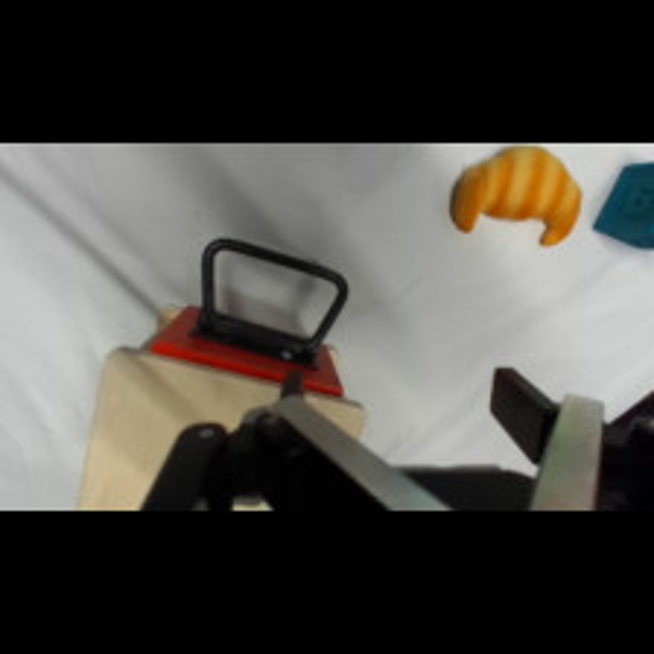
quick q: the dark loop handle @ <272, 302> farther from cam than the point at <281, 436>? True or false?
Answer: True
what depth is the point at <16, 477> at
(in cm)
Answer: 31.5
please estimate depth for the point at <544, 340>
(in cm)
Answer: 34.9
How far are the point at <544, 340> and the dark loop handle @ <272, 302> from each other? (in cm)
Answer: 26.7
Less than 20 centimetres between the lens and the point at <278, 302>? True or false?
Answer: False
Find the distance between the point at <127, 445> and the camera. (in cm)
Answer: 20.7
